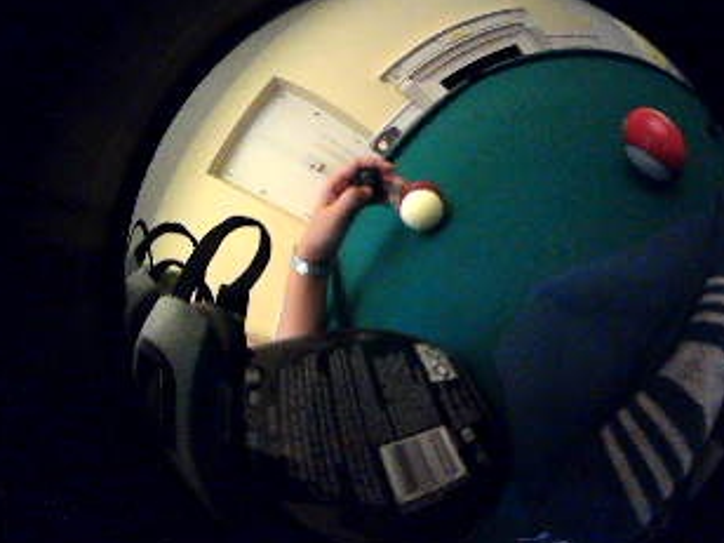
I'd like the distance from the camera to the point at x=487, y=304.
~10.7 cm.

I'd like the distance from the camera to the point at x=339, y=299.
~37.0 cm.

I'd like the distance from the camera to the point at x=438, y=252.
~18.1 cm.

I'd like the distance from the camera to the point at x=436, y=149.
~31.2 cm.

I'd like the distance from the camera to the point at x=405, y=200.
~19.2 cm.

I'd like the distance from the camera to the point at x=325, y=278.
~27.7 cm.

